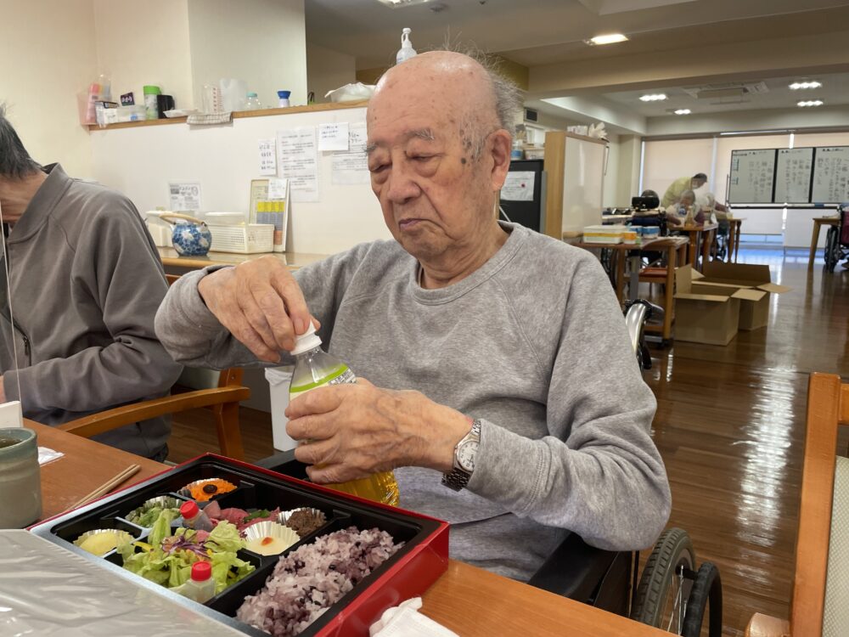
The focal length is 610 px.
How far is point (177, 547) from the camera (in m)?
0.585
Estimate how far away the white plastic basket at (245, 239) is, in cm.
310.5
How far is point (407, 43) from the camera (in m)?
2.551
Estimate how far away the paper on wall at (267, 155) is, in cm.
318.4
